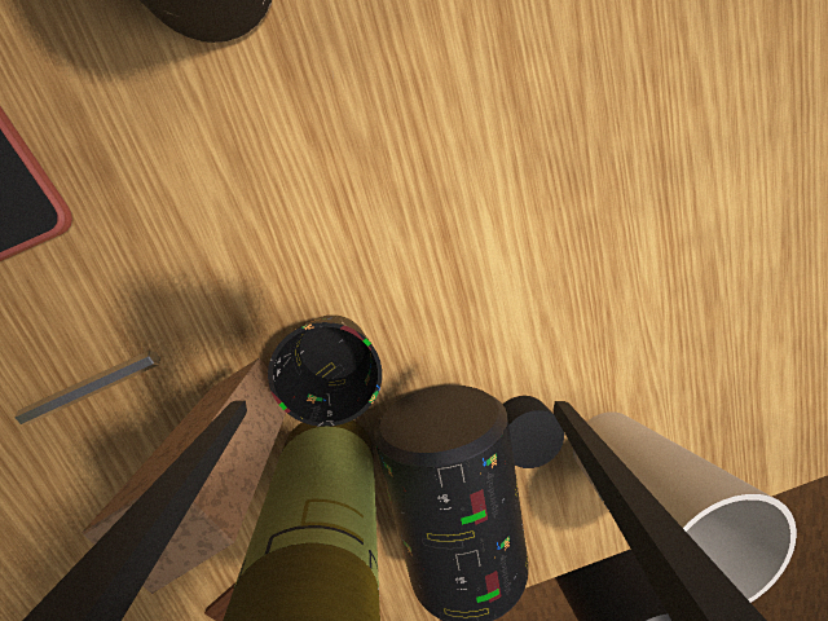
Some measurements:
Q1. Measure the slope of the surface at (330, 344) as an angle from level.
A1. About 0 degrees

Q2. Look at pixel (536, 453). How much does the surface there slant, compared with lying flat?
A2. About 0 degrees

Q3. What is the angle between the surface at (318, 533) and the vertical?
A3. About 0 degrees

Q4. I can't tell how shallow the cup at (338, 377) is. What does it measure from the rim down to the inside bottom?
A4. About 4.0 cm

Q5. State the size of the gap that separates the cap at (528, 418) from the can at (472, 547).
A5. About 0.4 cm

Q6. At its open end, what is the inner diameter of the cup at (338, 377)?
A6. About 5.1 cm

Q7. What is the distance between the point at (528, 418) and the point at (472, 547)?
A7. About 8.2 cm

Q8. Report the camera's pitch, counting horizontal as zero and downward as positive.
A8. About 74 degrees

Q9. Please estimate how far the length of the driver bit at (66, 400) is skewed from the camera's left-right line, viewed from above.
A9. About 24 degrees

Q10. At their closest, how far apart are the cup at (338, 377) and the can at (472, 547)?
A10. About 1.6 cm

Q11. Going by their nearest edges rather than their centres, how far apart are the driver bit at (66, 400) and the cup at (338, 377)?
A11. About 7.4 cm

